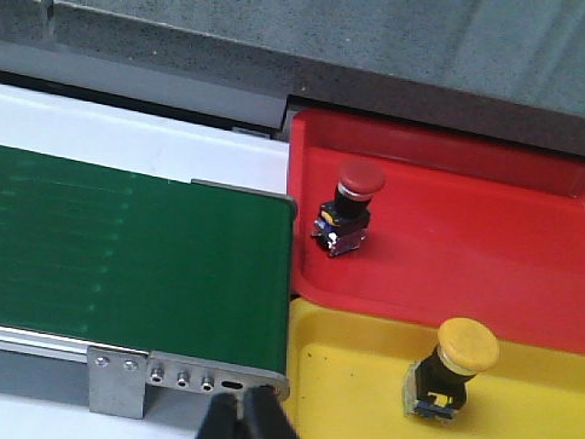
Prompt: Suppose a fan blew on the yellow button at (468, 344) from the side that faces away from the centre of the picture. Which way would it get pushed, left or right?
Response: left

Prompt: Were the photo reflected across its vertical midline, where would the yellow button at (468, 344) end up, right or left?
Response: left

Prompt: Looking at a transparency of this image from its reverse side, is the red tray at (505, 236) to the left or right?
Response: left

